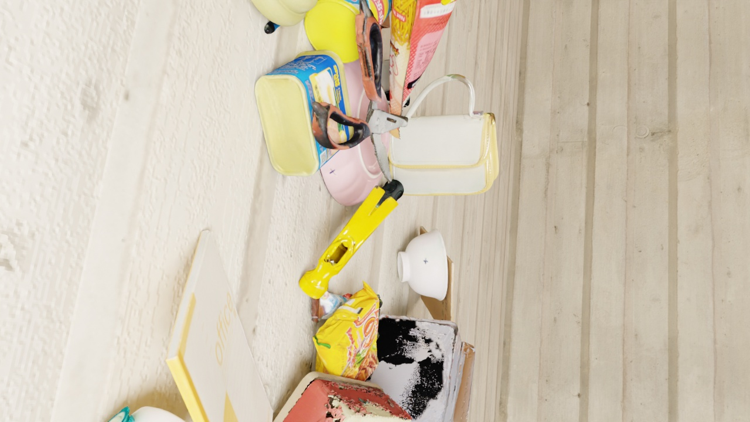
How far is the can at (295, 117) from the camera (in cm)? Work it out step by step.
Opposite edges: (302, 52), (302, 176)
Real span ≈ 11.9 cm
Span in the image = 176 − 52 = 124 px
Focal length ≈ 540 px
Distance = focal length × real span / span in the image = 540 × 11.9 / 124 = 51.8 cm
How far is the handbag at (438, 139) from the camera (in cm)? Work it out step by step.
Opposite edges: (446, 75), (446, 195)
Real span ≈ 18.0 cm
Span in the image = 195 − 75 = 120 px
Distance = focal length × real span / span in the image = 540 × 18.0 / 120 = 81.0 cm
